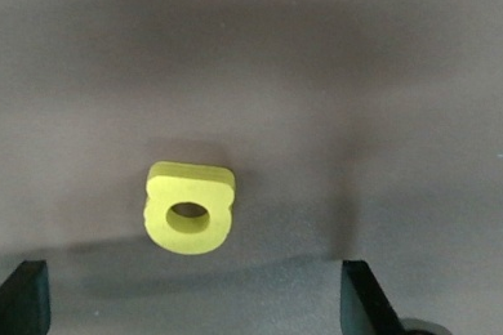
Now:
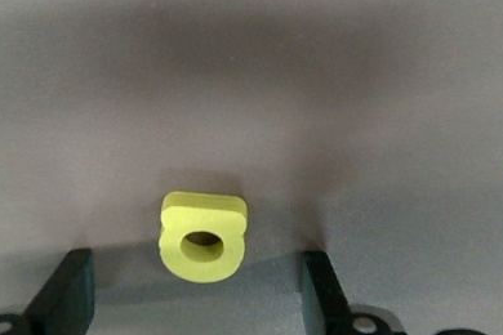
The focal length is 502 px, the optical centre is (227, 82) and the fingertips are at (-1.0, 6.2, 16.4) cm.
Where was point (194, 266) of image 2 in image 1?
[180, 238]
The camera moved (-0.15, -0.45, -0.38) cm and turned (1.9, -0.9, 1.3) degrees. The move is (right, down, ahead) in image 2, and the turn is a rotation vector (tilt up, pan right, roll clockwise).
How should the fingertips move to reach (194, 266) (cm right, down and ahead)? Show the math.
In image 1: (180, 238)
Lens distortion: small
Without the rotation = (180, 238) rotated by (-1.9, 0.9, -1.3) degrees = (191, 257)
Disparity in y = 257 - 266 = -9 px, too small to triangulate
Depth by eye ~ 14.2 cm
Right of the camera = (x - centre x) * depth / focal length = (194 - 227) * 14.2 / 502 = -0.9 cm
Down from the camera = (y - centre y) * depth / focal length = (266 - 82) * 14.2 / 502 = 5.2 cm
From the fingertips = (right, down, depth) - fingertips = (-0.9, 5.2, 14.2) - (-1.0, 6.2, 16.4) = (0.1, -1.0, -2.2) cm
Would the fingertips close on that exact spot? maybe
